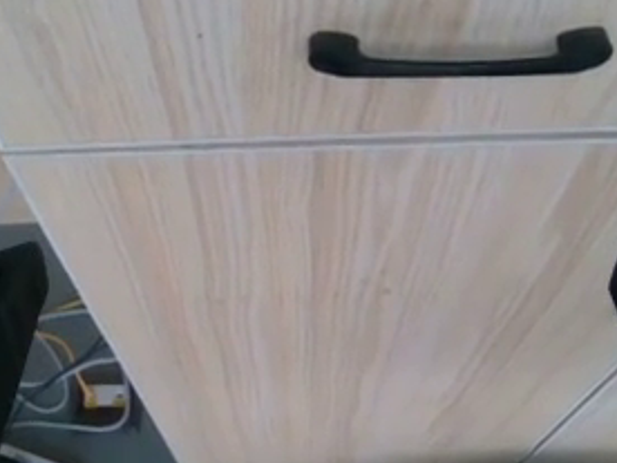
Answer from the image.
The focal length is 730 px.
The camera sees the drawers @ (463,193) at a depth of 43 cm.
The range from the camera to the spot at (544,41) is 33 cm.
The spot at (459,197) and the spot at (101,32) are 22 cm apart.
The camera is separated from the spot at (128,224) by 43 cm.
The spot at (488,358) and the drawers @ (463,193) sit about 25 cm from each other.
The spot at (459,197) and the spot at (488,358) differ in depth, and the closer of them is the spot at (459,197).
